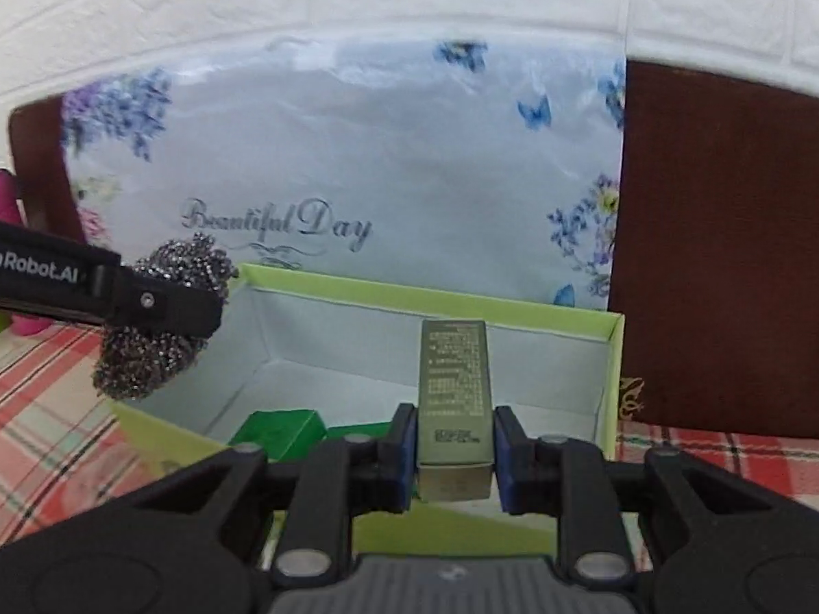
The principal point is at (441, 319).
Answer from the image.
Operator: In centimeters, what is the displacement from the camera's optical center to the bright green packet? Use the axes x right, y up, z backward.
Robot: (-10.7, -8.5, -29.0)
